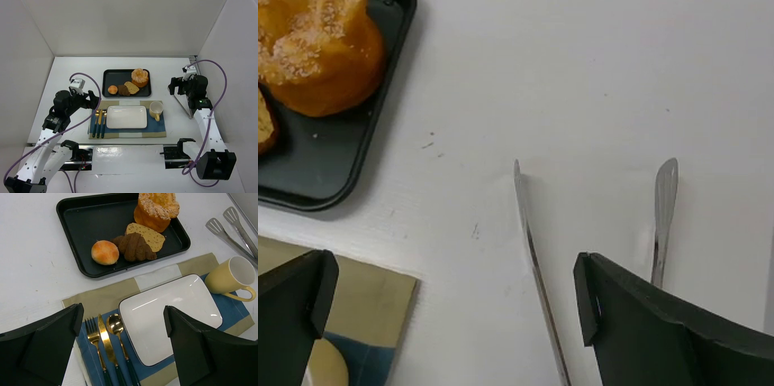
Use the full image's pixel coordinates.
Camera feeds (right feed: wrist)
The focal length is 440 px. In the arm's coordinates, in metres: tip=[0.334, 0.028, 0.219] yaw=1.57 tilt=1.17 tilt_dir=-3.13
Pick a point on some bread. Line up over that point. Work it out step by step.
Bread: pixel (303, 29)
Going straight down, the gripper lands at: (474, 308)
Offset right in the picture: about -0.126 m
Offset up in the picture: about 0.199 m
Picture right, in the arm's axes = (cos(yaw), sin(yaw)) = (cos(1.57), sin(1.57)) = (0.001, 1.000)
Picture up, in the arm's axes = (-sin(yaw), cos(yaw)) = (-1.000, 0.001)
Move = offset right * picture right + offset up * picture up = -0.126 * (0.001, 1.000) + 0.199 * (-1.000, 0.001) = (-0.199, -0.126) m
Target = tip + move = (0.334, 0.028) + (-0.199, -0.126) = (0.135, -0.098) m
Length of the move = sqrt((-0.199)^2 + (-0.126)^2) = 0.236 m
Lined up before moving (within 0.02 m)? 0.236 >= 0.02, so no
